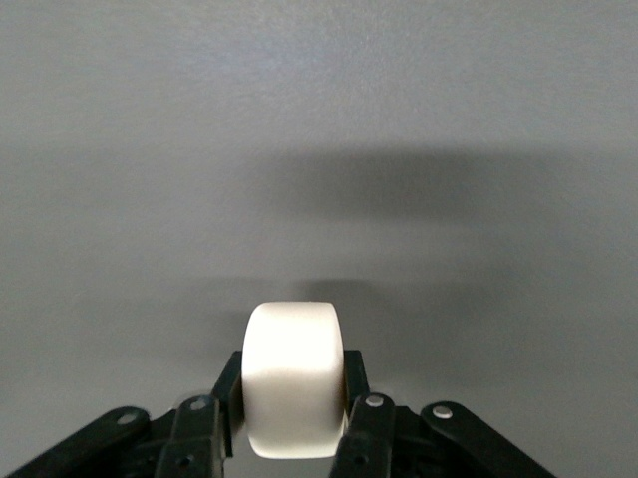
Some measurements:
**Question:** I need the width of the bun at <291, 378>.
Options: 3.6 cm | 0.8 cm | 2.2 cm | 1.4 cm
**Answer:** 3.6 cm

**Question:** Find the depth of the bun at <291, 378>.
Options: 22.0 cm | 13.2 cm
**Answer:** 13.2 cm

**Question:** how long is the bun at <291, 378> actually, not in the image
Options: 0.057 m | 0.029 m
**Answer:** 0.057 m

